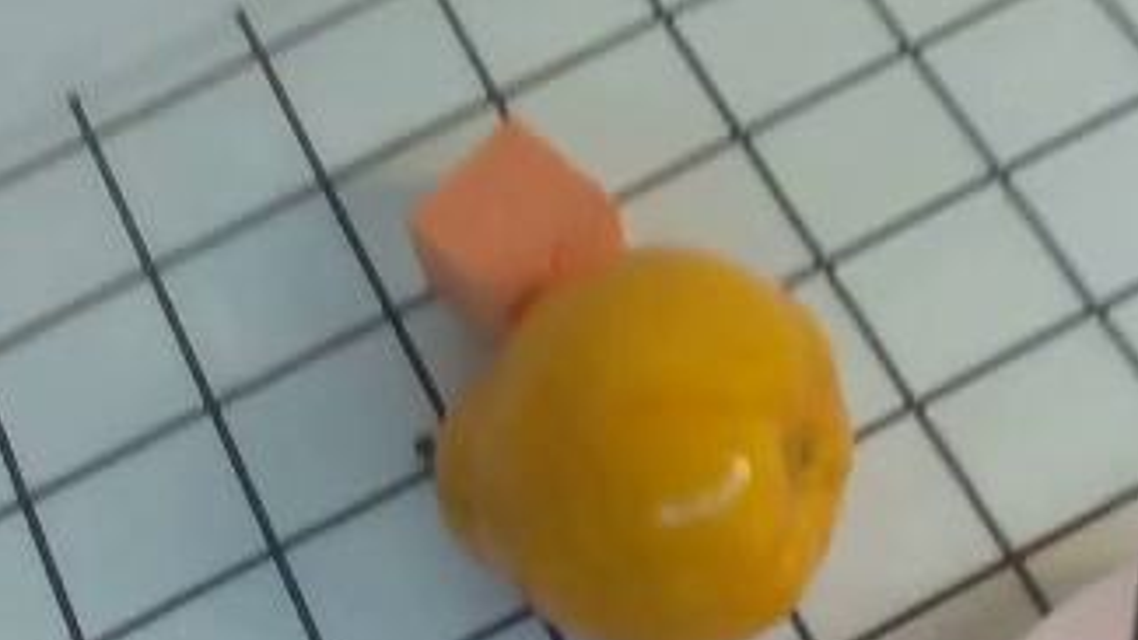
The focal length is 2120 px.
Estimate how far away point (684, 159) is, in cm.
51.4
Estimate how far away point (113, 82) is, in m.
0.552
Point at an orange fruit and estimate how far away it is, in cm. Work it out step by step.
Location: (646, 463)
Endpoints: (540, 613), (786, 299)
Size in the image = √((786 - 540)² + (613 - 299)²) = 399 px
True size ≈ 7.9 cm
Distance from the camera = focal length × true size / size in the image = 2120 × 7.9 / 399 = 42.0 cm
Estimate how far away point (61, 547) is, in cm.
49.3
